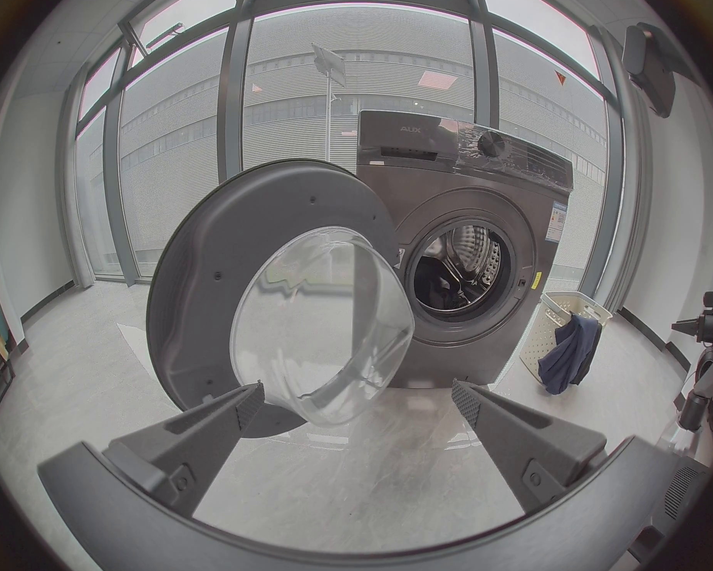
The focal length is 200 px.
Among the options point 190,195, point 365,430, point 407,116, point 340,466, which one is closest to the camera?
point 407,116

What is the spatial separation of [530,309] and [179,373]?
0.812m

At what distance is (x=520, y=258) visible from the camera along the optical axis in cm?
45.0

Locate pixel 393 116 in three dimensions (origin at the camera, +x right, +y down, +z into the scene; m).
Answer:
(0.076, -0.347, 0.333)

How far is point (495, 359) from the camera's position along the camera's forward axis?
0.604 m

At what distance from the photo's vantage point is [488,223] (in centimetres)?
41.5

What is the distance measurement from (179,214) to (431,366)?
1756 mm

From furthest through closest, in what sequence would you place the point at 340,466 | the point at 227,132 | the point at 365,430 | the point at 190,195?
1. the point at 190,195
2. the point at 227,132
3. the point at 365,430
4. the point at 340,466

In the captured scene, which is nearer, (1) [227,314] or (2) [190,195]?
(1) [227,314]

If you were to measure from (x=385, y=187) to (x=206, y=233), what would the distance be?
1.193 ft

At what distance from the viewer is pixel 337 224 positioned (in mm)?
258

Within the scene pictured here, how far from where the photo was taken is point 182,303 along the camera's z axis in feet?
0.466

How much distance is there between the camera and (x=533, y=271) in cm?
45.6

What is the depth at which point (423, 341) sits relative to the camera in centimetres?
58.0

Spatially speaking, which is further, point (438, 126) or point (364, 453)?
point (364, 453)

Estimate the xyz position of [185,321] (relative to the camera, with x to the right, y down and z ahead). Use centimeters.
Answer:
(-15.4, 3.3, 14.5)

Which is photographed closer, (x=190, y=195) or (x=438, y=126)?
(x=438, y=126)

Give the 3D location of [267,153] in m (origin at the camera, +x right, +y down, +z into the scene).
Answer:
(-0.532, -0.789, 1.000)

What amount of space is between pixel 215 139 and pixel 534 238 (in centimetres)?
155.7

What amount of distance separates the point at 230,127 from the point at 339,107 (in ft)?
2.082

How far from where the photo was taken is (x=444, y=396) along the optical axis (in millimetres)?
659

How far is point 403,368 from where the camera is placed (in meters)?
0.634

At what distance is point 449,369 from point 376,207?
60.2 centimetres
